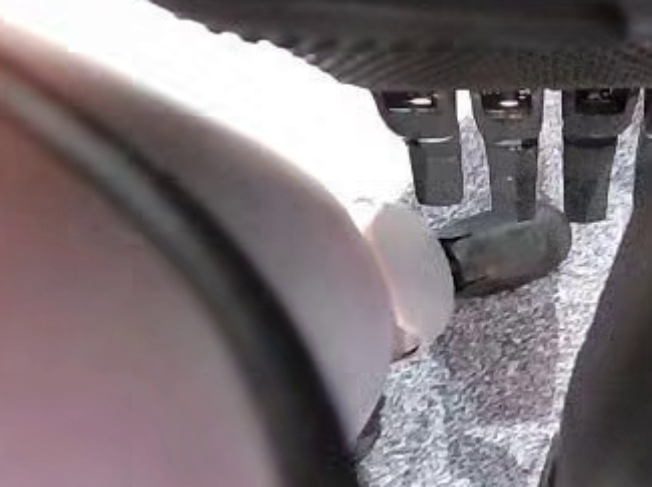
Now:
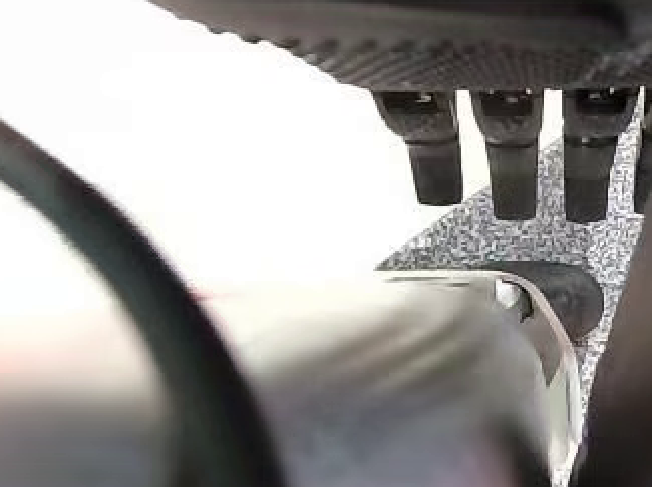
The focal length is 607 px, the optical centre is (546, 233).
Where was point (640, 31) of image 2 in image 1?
on the gripper
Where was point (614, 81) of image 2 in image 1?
on the gripper
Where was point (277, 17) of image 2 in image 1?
on the gripper
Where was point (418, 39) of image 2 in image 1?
on the gripper
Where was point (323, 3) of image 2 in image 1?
on the gripper
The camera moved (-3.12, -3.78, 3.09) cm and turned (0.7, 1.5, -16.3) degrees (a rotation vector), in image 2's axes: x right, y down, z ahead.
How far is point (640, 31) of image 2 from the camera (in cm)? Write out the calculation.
In image 1: it moves with the camera, so can't triangulate
Depth ≈ 6.3 cm
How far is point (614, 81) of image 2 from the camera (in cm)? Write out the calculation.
In image 1: it moves with the camera, so can't triangulate
Depth ≈ 8.7 cm
